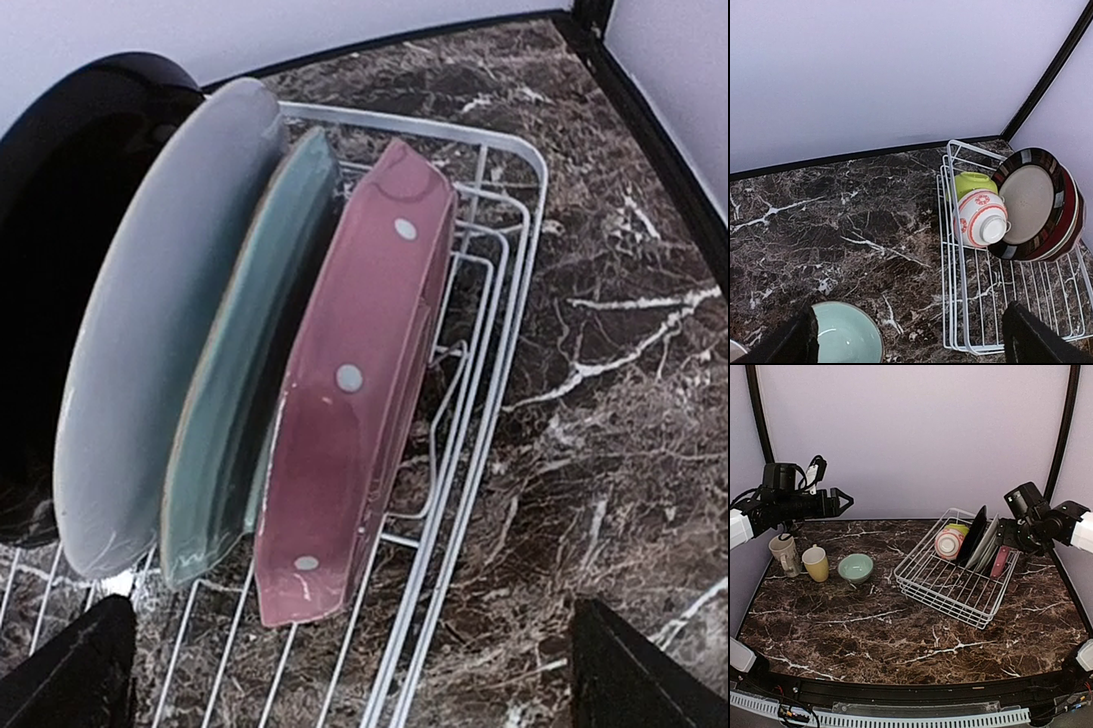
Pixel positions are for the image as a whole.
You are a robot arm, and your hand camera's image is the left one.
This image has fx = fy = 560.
<question>alignment move for the green plate at (227,375), in centimetres?</question>
<answer>3.3 centimeters left / 2.0 centimeters up</answer>
<question>Relative move from jaws to the pink dotted plate at (353,367), in centimetres?</question>
<answer>0.0 centimeters right / 2.5 centimeters up / 6.0 centimeters forward</answer>
<question>Along the approach axis, how far is the green plate at (227,375) ahead of the jaws, in centimetres?</question>
<answer>6.5 centimeters</answer>
